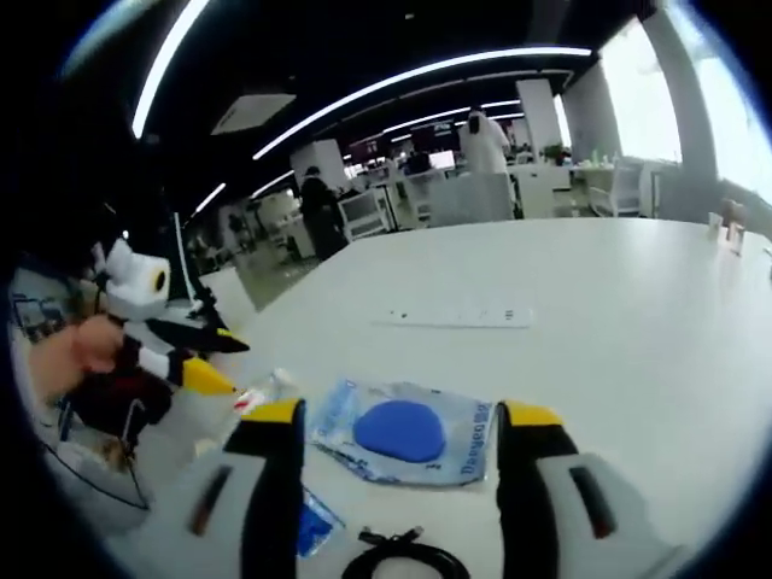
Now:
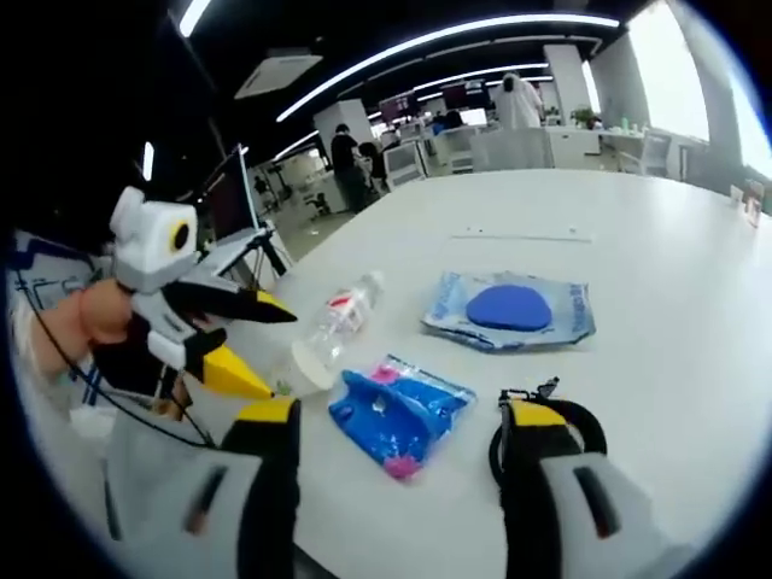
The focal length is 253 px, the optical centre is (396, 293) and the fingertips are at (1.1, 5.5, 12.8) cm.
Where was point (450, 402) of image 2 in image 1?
[321, 524]
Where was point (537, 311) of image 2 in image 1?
[427, 440]
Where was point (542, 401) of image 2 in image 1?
[402, 546]
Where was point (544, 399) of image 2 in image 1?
[405, 544]
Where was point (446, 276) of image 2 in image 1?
[342, 384]
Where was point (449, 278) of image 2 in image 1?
[344, 386]
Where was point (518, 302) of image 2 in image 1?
[409, 425]
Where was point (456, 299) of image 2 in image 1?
[347, 414]
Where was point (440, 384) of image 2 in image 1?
[316, 504]
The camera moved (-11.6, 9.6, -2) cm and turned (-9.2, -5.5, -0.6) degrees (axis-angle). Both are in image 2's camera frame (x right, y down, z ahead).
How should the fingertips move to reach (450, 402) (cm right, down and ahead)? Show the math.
Match in image 1: (321, 524)
Lens distortion: too large to triangulate
Depth by eye ≈ 22.7 cm
Right of the camera ≈ 5.3 cm
Down from the camera ≈ 10.6 cm
From the fingertips = (right, down, depth) − fingertips = (5.3, 10.6, 22.7) − (1.1, 5.5, 12.8) = (4.2, 5.1, 9.9) cm
Would closing now pinch that exact spot? no
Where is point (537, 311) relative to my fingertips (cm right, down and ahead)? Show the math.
Match in image 1: (427, 440)
Lens distortion: too large to triangulate
Depth by eye ≈ 27.5 cm
Right of the camera ≈ 17.2 cm
Down from the camera ≈ 2.3 cm
From the fingertips = (right, down, depth) − fingertips = (17.2, 2.3, 27.5) − (1.1, 5.5, 12.8) = (16.1, -3.2, 14.7) cm
Would closing now pinch that exact spot? no
